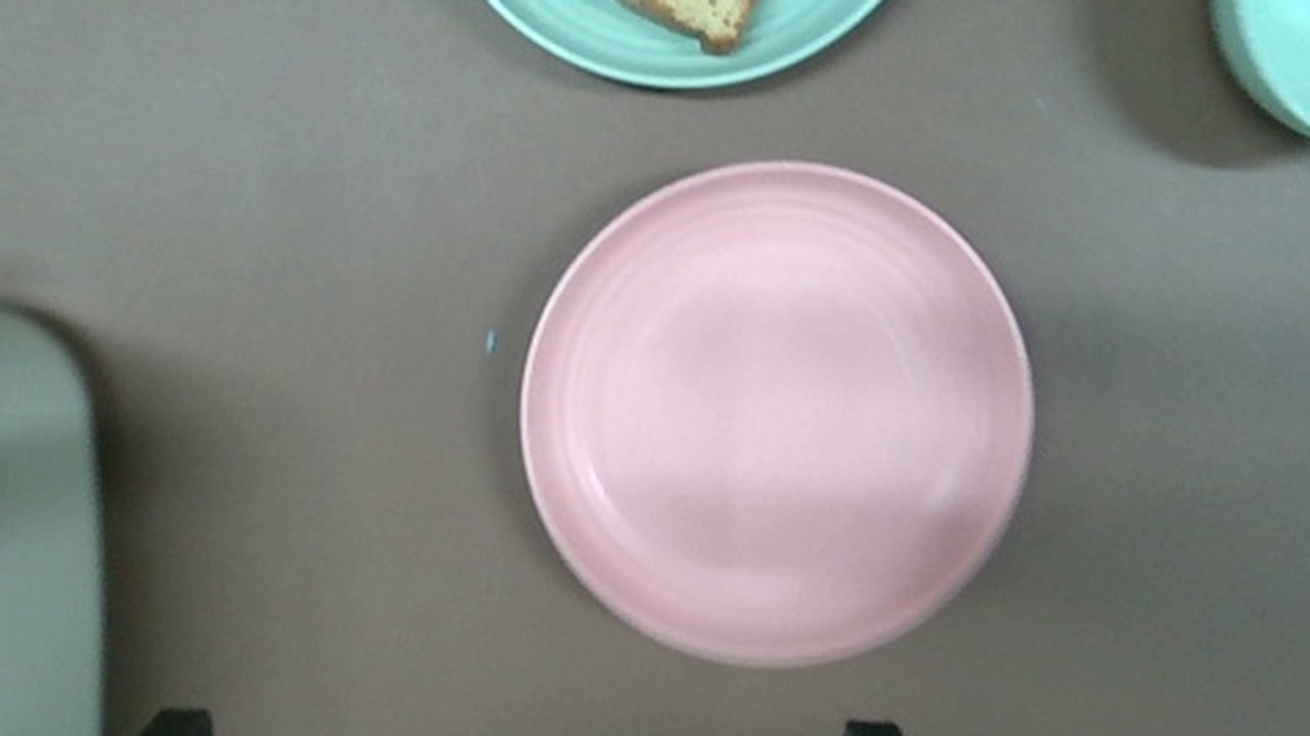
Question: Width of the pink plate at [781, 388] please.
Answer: Width-wise, the pink plate at [781, 388] comes in at 0.202 metres.

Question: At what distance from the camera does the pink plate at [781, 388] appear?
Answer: The pink plate at [781, 388] has a depth from the camera of 0.439 metres.

